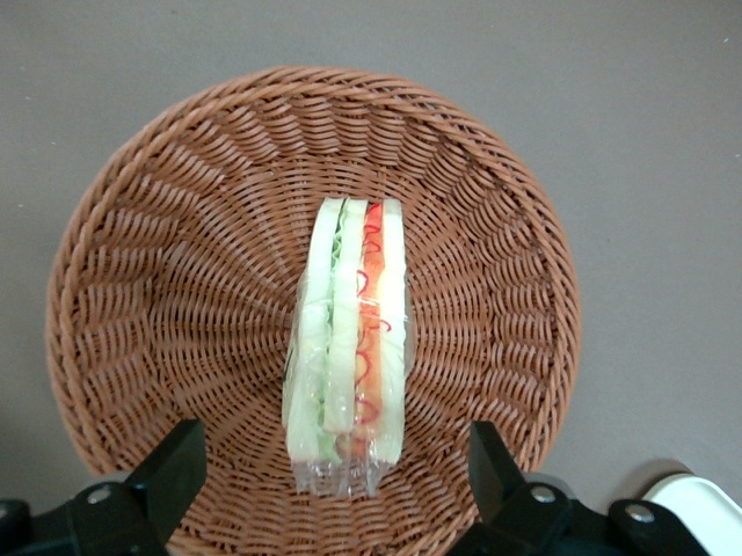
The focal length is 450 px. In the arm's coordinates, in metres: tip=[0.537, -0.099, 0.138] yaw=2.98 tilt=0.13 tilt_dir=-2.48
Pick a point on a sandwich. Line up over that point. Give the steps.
Sandwich: pixel (351, 343)
Where the gripper would land: (339, 411)
Offset right in the picture ≈ 0.006 m
Offset up in the picture ≈ 0.022 m
Picture right, in the arm's axes = (cos(yaw), sin(yaw)) = (cos(2.98), sin(2.98)) = (-0.987, 0.161)
Picture up, in the arm's axes = (-sin(yaw), cos(yaw)) = (-0.161, -0.987)
Move = offset right * picture right + offset up * picture up = 0.006 * (-0.987, 0.161) + 0.022 * (-0.161, -0.987) = (-0.009, -0.021) m
Goal = tip + move = (0.537, -0.099) + (-0.009, -0.021) = (0.528, -0.120) m
Length of the move = sqrt((-0.009)^2 + (-0.021)^2) = 0.023 m
Lined up before the move (within 0.02 m)? 0.023 >= 0.02, so no
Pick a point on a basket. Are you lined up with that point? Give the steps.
Basket: pixel (152, 290)
Where the gripper would land: (339, 411)
Offset right in the picture ≈ -0.114 m
Offset up in the picture ≈ 0.041 m
Picture right, in the arm's axes = (cos(yaw), sin(yaw)) = (cos(2.98), sin(2.98)) = (-0.987, 0.161)
Picture up, in the arm's axes = (-sin(yaw), cos(yaw)) = (-0.161, -0.987)
Move = offset right * picture right + offset up * picture up = -0.114 * (-0.987, 0.161) + 0.041 * (-0.161, -0.987) = (0.106, -0.059) m
Goal = tip + move = (0.537, -0.099) + (0.106, -0.059) = (0.643, -0.158) m
Length of the move = sqrt(0.106^2 + (-0.059)^2) = 0.121 m
Lined up (within 0.02 m)? 0.121 >= 0.02, so no
